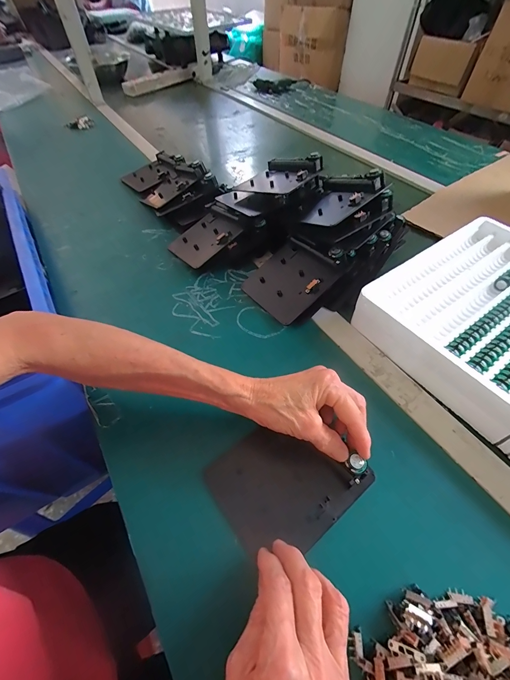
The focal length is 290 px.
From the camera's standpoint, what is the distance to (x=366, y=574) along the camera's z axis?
270mm

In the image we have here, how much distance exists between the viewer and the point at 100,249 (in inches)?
20.52

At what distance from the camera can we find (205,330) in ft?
1.337

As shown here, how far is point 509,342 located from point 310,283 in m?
0.233

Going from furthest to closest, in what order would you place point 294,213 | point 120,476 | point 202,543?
point 294,213 → point 120,476 → point 202,543

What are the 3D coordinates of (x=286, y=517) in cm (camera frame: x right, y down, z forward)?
(2.9, 16.1, 26.8)

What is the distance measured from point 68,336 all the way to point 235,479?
203mm

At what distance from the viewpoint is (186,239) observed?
515mm

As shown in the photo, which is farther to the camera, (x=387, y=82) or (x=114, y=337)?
(x=387, y=82)

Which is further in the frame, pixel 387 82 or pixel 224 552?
pixel 387 82

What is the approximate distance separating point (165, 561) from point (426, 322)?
36.7 centimetres

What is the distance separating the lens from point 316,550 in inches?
11.35

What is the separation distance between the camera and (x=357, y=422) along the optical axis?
26.5 centimetres

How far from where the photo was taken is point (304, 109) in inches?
39.67

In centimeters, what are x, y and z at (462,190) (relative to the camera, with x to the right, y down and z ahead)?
(42.3, -30.5, 60.2)

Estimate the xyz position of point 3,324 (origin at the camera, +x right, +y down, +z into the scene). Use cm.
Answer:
(-21.9, -1.3, 25.6)

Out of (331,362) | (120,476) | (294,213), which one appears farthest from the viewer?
(294,213)

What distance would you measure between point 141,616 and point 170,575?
28.7 centimetres

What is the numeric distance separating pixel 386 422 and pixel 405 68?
230.6 cm

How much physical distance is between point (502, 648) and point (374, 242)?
0.420m

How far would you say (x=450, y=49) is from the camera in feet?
4.876

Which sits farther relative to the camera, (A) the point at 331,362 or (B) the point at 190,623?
(A) the point at 331,362

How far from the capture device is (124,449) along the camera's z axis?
312mm
